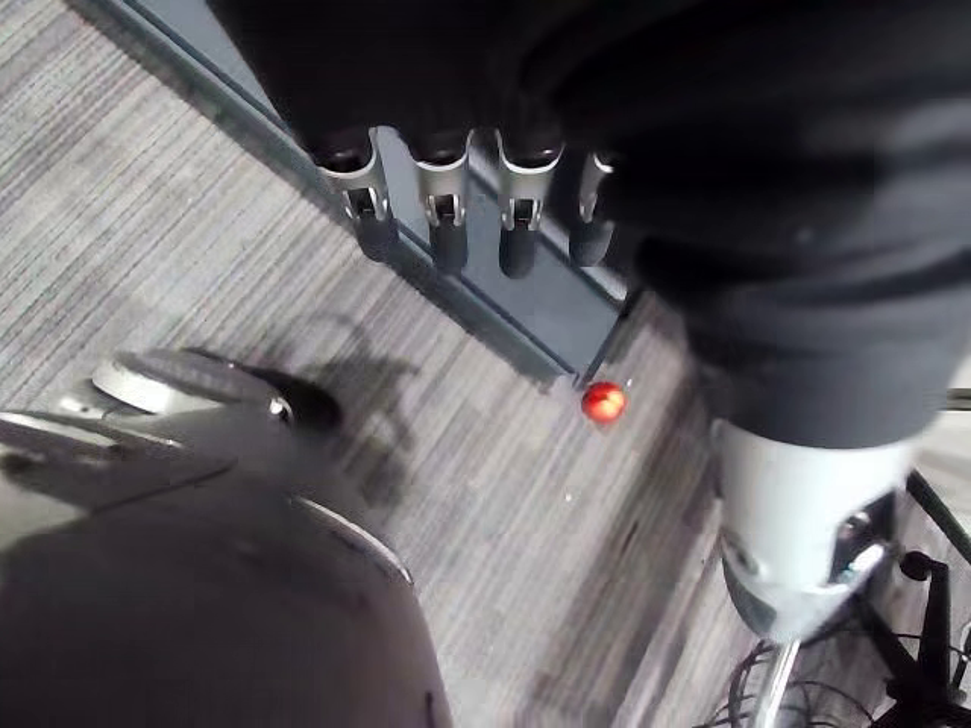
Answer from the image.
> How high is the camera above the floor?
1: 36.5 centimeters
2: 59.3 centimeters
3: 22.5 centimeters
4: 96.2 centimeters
2: 59.3 centimeters
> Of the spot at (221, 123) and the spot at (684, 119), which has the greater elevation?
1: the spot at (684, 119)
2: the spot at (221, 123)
1: the spot at (684, 119)
